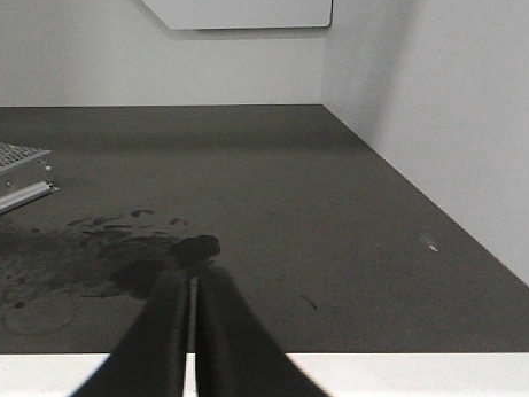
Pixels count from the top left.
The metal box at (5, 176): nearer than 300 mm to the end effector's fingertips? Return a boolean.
false
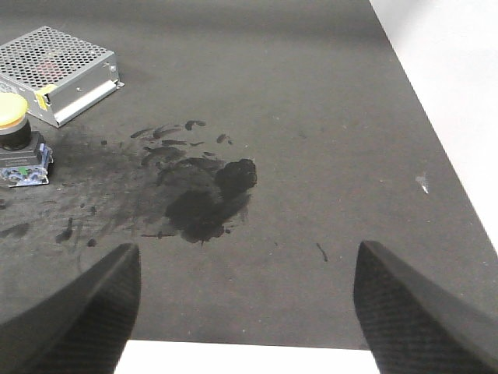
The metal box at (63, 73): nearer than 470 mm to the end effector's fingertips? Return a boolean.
true
